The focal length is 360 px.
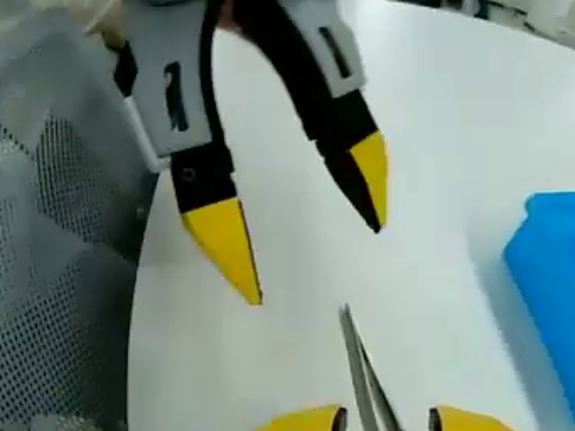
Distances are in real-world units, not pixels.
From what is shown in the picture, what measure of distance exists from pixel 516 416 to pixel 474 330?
0.06 m

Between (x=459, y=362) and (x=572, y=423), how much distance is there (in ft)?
0.29

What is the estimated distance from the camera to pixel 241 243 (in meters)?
0.14

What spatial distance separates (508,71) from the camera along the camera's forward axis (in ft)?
1.38

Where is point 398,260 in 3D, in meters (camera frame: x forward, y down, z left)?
(0.214, 0.028, -0.069)

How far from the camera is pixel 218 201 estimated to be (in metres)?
0.13

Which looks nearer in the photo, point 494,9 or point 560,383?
point 560,383

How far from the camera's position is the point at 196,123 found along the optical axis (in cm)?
12.1

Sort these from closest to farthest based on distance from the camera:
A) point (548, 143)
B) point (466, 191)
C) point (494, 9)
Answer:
point (466, 191)
point (548, 143)
point (494, 9)

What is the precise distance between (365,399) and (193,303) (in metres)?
0.11

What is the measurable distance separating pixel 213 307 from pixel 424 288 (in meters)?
0.12

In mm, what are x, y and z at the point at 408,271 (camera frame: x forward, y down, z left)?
(208, 35, -74)

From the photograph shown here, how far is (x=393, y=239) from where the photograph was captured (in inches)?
8.80

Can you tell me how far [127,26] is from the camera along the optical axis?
3.99 inches

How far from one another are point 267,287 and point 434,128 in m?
0.22

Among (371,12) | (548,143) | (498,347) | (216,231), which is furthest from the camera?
(371,12)

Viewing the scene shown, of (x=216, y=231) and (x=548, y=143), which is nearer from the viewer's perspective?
(x=216, y=231)

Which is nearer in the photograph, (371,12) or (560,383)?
(560,383)

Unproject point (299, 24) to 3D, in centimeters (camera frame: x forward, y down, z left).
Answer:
(13.2, -7.8, 0.0)

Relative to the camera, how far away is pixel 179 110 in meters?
0.12

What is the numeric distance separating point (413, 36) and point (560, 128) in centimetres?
25.5

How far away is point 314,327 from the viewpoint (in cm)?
18.7

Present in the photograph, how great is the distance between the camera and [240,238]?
13.6 cm
